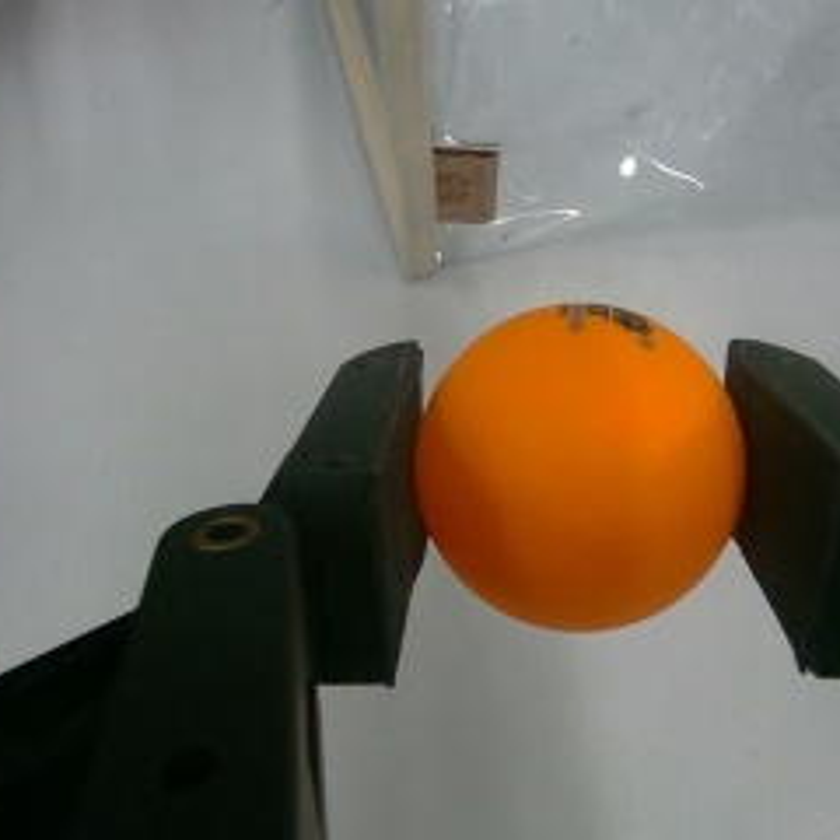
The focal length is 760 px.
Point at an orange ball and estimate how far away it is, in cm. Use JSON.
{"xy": [579, 439], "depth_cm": 8.9}
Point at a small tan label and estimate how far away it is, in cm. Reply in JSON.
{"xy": [467, 166], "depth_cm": 20.1}
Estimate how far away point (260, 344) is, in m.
0.249
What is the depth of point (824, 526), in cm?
8.0
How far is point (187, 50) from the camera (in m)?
0.275
